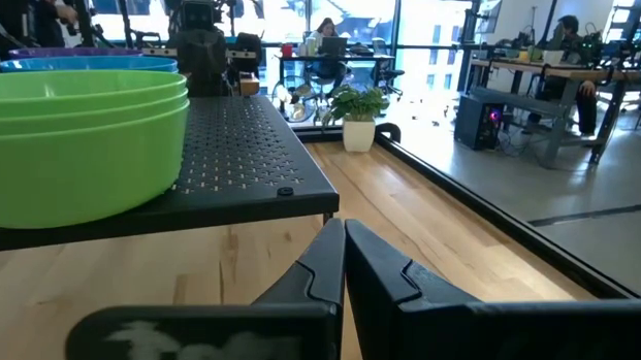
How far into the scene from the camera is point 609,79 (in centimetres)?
277.6

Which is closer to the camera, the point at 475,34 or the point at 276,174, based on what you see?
the point at 276,174

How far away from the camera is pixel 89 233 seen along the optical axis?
154 mm

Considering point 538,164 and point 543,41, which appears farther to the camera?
point 543,41

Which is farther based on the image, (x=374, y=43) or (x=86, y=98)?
(x=374, y=43)

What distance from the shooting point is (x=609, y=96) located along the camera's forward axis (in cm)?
305.4

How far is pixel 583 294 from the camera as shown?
13.10 inches

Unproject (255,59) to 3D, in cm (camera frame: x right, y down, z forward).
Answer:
(-10.5, -19.6, 54.7)

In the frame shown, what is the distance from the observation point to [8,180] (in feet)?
0.416

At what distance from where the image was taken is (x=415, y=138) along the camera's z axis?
379.2 centimetres

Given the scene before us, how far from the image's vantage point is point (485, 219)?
47.0 cm

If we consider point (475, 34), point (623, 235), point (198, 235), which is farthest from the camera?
point (475, 34)

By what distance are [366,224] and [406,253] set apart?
0.074 meters

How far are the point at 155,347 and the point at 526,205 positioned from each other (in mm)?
2773

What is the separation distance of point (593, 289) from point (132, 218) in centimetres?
41.6

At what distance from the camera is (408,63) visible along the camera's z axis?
4741 millimetres

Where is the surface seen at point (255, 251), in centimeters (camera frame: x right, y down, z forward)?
(-7.5, 8.2, 39.1)

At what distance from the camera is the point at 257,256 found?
14.98 inches

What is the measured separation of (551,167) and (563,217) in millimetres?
1011

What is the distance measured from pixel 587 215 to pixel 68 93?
2.854 meters

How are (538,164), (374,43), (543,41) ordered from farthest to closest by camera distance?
(374,43) > (543,41) > (538,164)

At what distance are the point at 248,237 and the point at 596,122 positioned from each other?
12.695 ft

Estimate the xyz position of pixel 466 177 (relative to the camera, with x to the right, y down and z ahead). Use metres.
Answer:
(1.223, -0.017, 2.827)
